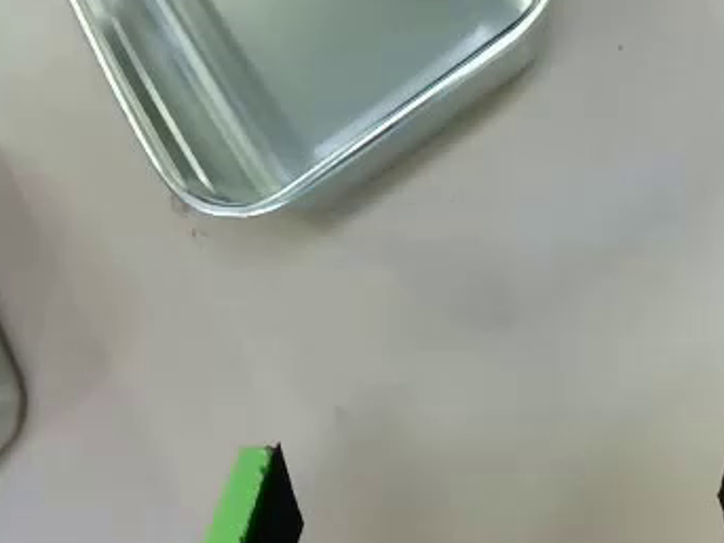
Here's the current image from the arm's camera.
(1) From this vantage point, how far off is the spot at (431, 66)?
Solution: Roughly 24.0 cm.
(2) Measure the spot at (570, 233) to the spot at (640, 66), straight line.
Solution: Roughly 5.9 cm.
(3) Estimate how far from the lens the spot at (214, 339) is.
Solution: Roughly 26.3 cm.
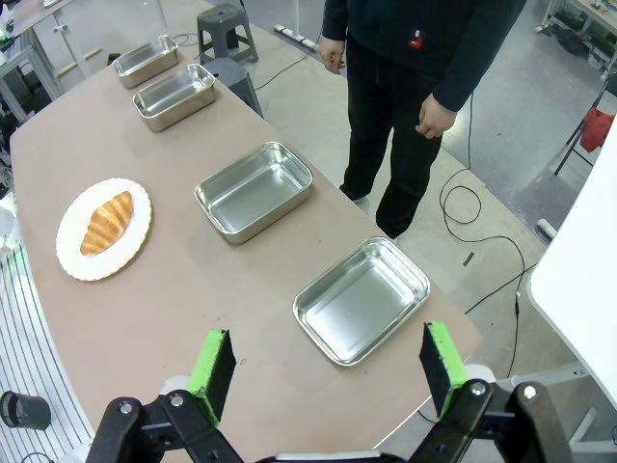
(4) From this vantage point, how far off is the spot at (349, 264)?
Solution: Roughly 52.6 cm.
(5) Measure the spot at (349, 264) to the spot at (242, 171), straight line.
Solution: Roughly 26.2 cm.
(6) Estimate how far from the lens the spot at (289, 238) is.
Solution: Roughly 59.0 cm.
